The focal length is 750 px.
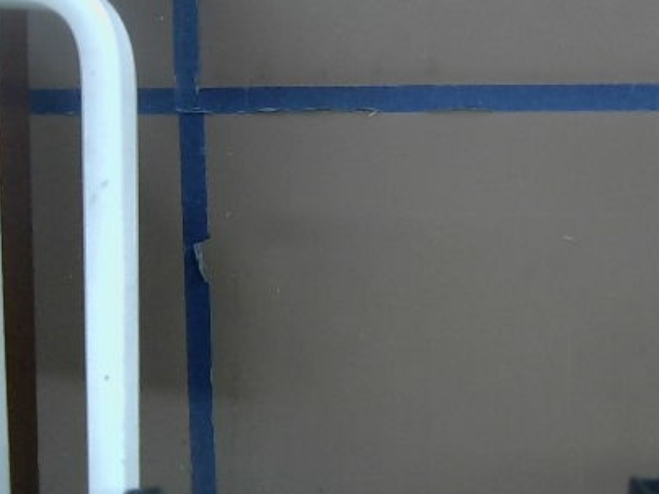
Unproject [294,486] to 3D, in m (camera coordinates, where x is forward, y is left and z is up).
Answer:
(0.307, 0.014, -0.096)

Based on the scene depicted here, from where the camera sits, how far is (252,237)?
0.960ft

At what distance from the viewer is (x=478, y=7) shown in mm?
272

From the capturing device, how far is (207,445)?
307 millimetres

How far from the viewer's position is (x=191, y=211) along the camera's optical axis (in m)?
0.293

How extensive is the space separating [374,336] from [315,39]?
0.116 m

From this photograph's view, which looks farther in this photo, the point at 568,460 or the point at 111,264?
the point at 568,460

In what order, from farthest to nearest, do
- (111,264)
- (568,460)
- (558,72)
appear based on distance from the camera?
(568,460) > (558,72) > (111,264)

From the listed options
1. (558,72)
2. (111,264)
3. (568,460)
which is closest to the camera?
(111,264)

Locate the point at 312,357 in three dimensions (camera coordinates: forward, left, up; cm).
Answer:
(29.8, 0.7, -4.3)

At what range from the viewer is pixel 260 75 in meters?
0.283

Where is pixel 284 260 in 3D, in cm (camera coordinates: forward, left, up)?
(29.3, 1.7, -0.5)

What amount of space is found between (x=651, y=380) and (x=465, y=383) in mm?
70

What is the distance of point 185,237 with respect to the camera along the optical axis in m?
0.295

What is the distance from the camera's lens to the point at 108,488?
0.547ft

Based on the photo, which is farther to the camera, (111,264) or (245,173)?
(245,173)

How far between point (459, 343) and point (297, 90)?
0.115 m

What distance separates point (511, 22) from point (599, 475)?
0.177m

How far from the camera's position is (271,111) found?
0.933 feet

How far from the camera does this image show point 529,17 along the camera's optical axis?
271 millimetres

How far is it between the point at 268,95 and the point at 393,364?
0.376ft

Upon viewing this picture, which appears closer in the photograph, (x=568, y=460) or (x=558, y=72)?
(x=558, y=72)

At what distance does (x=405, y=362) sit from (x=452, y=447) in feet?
0.127
